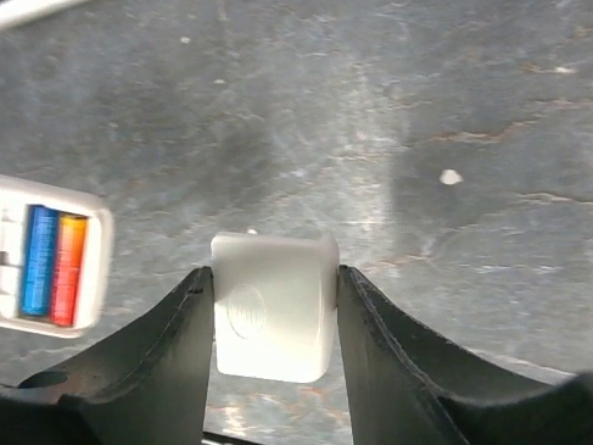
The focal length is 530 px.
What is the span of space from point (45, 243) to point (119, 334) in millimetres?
98

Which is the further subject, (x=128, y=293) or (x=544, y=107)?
(x=128, y=293)

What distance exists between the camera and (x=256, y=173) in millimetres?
249

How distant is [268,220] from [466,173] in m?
0.094

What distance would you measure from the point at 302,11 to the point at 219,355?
0.144 m

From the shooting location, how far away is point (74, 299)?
185 millimetres

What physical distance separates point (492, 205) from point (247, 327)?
0.113m

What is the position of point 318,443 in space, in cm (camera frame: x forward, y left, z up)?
(27.8, -1.1, -11.6)

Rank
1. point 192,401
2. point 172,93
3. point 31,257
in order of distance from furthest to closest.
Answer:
point 172,93, point 31,257, point 192,401

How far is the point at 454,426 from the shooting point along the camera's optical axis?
2.01 inches

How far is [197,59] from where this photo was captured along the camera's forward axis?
0.245 m

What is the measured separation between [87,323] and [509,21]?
188 millimetres

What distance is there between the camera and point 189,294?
0.117 m

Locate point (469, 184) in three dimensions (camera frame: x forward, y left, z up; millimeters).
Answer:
(212, -69, 15)

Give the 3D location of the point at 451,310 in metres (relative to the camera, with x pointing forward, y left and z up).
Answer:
(0.229, -0.067, -0.038)

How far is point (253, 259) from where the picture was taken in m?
0.147

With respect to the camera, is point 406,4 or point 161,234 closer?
point 406,4

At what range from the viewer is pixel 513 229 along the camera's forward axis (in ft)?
0.688

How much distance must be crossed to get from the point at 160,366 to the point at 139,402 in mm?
13

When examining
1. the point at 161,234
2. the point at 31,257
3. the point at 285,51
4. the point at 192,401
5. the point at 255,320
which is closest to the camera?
the point at 192,401

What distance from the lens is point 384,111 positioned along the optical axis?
0.713 ft

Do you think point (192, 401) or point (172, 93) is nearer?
point (192, 401)

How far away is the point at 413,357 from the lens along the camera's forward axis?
3.31 inches
